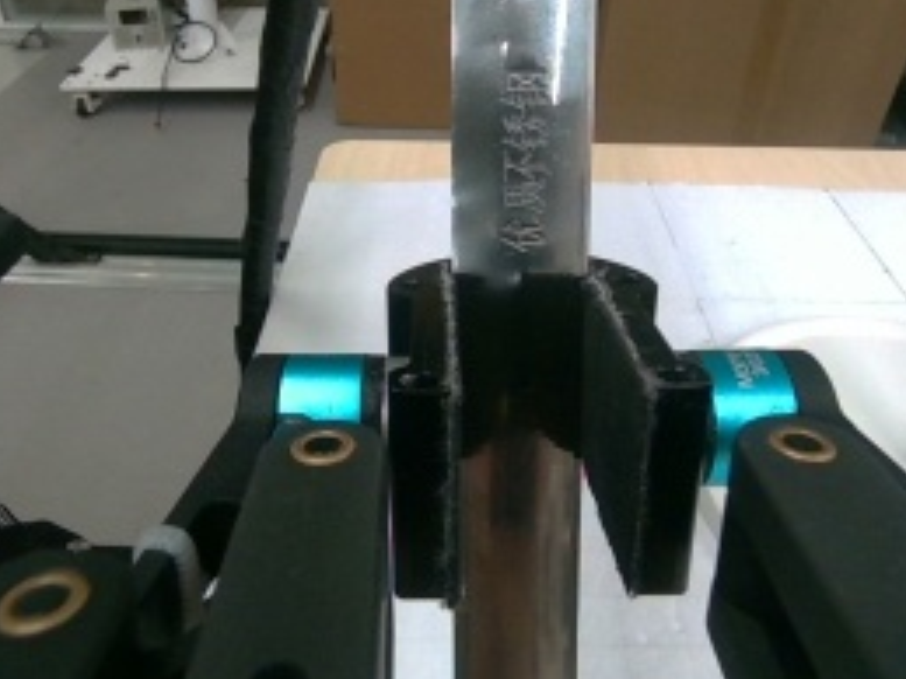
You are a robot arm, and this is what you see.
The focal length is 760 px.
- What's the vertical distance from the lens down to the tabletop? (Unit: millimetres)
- The camera is at 268 millimetres.
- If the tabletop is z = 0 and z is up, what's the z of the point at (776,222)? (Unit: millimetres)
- It's 0 millimetres up.
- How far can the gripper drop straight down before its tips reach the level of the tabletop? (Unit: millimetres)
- I'd estimate 195 millimetres.
